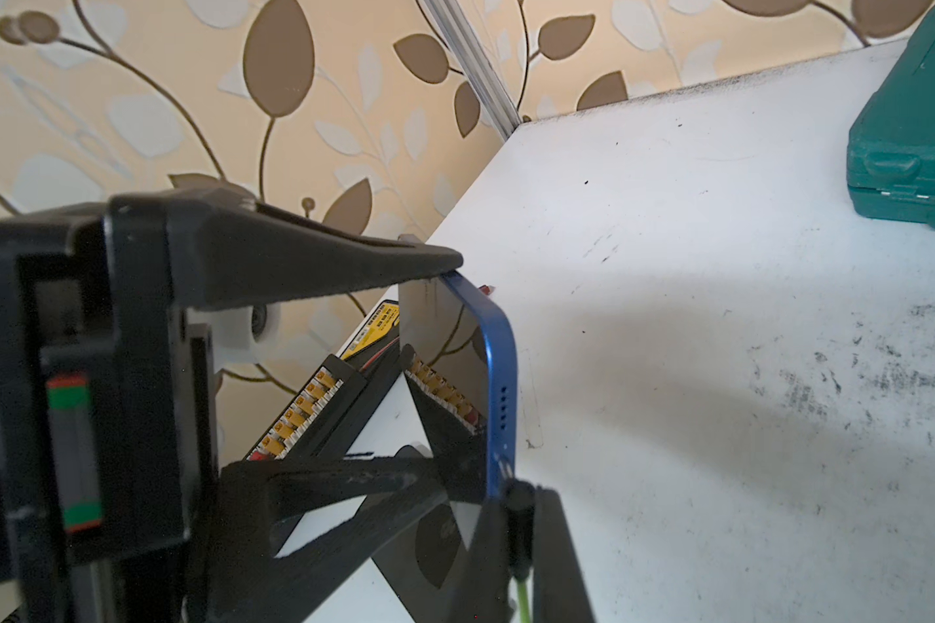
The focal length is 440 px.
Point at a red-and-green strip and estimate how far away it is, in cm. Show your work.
Pixel: (75, 450)
Edge pixels: (65, 374), (83, 531)
Apparent span = sqrt((83 - 65)^2 + (531 - 374)^2) = 158 px
Actual span ≈ 3.3 cm
Distance from the camera = focal length * actual span / apparent span = 440 * 3.3 / 158 = 9.2 cm
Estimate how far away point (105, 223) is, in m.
0.09
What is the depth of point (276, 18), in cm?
54.4
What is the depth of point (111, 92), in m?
0.45
